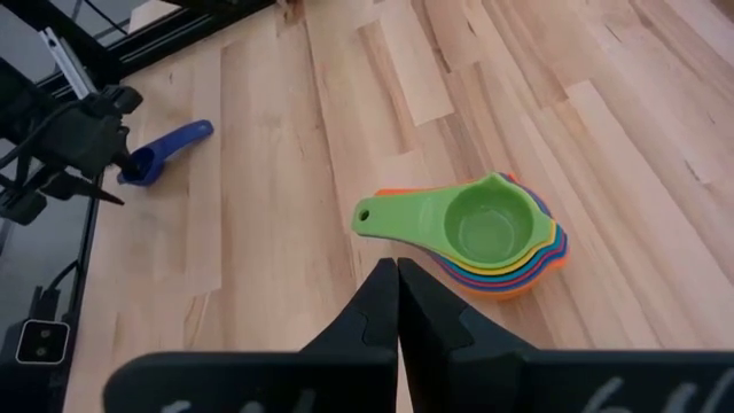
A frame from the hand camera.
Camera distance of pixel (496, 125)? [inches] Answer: 13.7
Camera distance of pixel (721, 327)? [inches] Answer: 9.3
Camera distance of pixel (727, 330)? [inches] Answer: 9.2
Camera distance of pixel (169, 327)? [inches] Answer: 14.9
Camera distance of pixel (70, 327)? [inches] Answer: 16.1
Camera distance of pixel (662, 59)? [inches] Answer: 12.6
